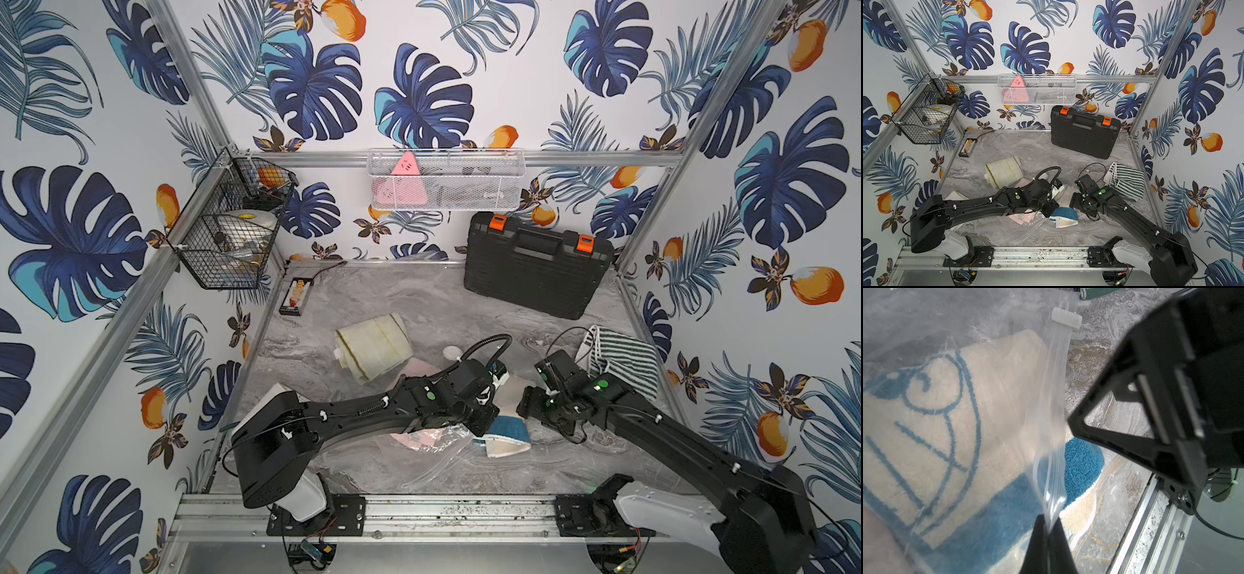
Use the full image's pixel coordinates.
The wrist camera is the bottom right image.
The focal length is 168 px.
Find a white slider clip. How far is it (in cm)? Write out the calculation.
Pixel: (1066, 318)
Endpoints: (1052, 312), (1081, 324)
Size in pixels = √((1081 - 1052)² + (324 - 312)²) = 31 px
True size ≈ 4.7 cm
Distance = focal length × true size / size in pixels = 168 × 4.7 / 31 = 25.5 cm
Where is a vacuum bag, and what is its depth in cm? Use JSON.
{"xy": [891, 326], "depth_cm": 18.0}
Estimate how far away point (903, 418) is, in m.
0.163
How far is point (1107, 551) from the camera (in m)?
0.209
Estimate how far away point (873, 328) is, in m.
0.174
